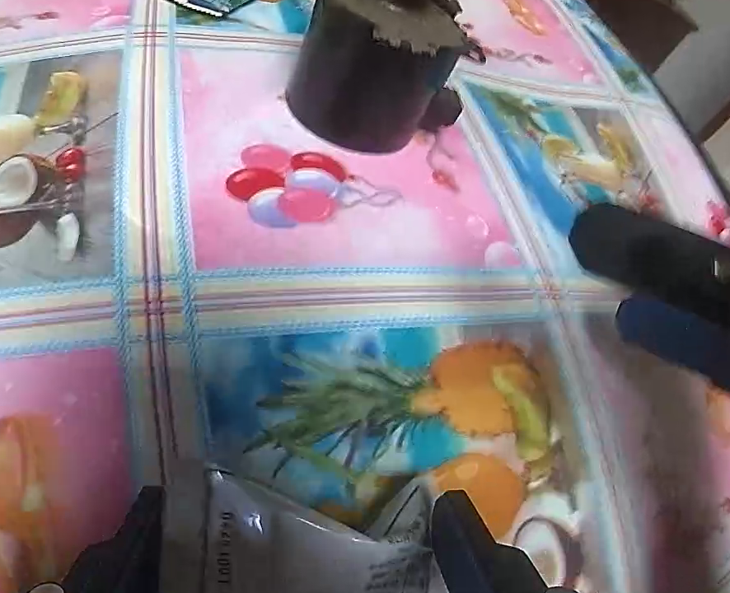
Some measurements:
Question: Out of the point at (391, 468) and the point at (180, 134), which is closer in? Format: JSON
Answer: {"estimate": "point at (391, 468)"}

Question: Out of the point at (415, 171) and the point at (499, 99), which is closer in? Format: JSON
Answer: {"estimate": "point at (415, 171)"}

Question: Checking: how far is the point at (73, 447) from the point at (275, 447), in millimeters? Format: JSON
Answer: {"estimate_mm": 58}

Question: How far is the point at (73, 447) from me, looking through this camera, in millimeters? Format: JSON
Answer: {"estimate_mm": 118}

Question: How far away does the point at (275, 447) sit from the point where this was shot, in millimeters? Format: JSON
Answer: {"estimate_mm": 138}

Question: Along the viewing direction, how far away is the point at (428, 89), in millimeters? Format: JSON
Answer: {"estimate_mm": 186}

Question: how far is the point at (180, 134) from the point at (415, 171) in real life
(Unit: millimeters) Format: JSON
Answer: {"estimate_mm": 97}

Question: What's the spatial distance between the point at (428, 89) and the point at (391, 468), in millimeters? Format: JSON
Answer: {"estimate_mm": 138}

